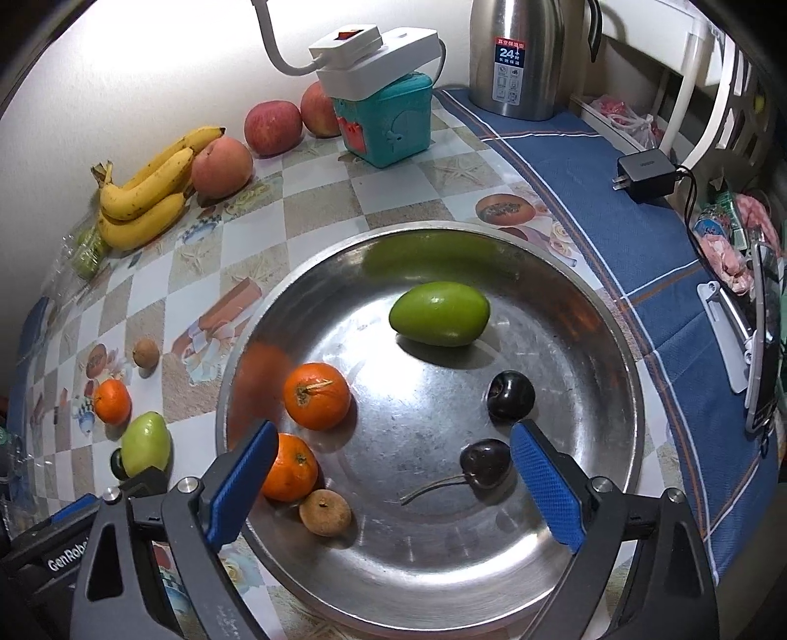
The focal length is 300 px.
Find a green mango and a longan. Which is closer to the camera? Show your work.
Green mango: pixel (439, 320), depth ≈ 15.6 cm
Longan: pixel (325, 512), depth ≈ 12.9 cm
Compare the depths: 12.9 < 15.6
Answer: longan
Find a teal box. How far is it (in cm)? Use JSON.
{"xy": [388, 120], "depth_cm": 21.1}
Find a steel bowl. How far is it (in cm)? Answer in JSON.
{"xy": [620, 355], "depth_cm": 13.3}
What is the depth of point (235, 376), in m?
0.153
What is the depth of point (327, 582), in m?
0.114
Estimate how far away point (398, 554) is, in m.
0.135
